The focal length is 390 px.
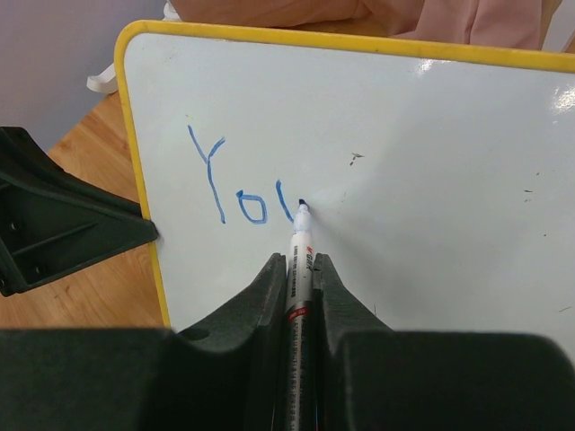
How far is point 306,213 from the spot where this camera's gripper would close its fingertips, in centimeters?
3.9

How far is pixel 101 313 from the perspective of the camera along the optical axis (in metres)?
0.431

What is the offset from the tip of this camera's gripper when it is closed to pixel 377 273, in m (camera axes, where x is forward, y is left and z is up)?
(0.041, -0.039, -0.010)

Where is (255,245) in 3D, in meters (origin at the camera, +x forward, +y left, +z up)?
(0.221, 0.017, -0.017)

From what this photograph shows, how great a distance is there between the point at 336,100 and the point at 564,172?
0.092m

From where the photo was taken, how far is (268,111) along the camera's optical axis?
180 millimetres

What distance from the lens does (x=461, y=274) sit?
169 mm

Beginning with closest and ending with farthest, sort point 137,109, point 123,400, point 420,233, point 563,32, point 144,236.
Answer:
1. point 123,400
2. point 420,233
3. point 137,109
4. point 144,236
5. point 563,32

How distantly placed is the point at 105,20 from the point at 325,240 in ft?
1.914

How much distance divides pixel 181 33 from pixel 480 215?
0.158 m

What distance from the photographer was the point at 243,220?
8.54 inches

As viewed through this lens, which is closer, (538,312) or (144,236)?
(538,312)

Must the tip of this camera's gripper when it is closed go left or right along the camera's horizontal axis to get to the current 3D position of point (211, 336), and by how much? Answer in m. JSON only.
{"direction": "left", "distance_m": 0.020}

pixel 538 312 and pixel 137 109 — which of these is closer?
pixel 538 312

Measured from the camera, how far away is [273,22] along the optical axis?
0.490 metres

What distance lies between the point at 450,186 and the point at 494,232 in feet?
0.087

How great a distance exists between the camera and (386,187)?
168 millimetres

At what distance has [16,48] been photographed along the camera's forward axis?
53.6cm

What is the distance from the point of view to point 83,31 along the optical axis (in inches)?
23.00

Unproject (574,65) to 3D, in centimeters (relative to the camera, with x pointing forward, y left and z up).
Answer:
(11.7, -9.4, 4.9)

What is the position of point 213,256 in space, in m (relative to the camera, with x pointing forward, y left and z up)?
(0.241, 0.045, -0.025)

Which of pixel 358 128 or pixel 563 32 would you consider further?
pixel 563 32

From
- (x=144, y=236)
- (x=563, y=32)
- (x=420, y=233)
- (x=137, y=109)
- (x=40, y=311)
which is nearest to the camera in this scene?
(x=420, y=233)

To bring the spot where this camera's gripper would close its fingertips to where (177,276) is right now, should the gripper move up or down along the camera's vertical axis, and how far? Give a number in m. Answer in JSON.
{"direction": "down", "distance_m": 0.022}

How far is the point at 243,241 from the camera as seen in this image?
0.735ft

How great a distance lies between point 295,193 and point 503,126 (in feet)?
0.319

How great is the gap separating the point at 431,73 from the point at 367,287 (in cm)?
10.8
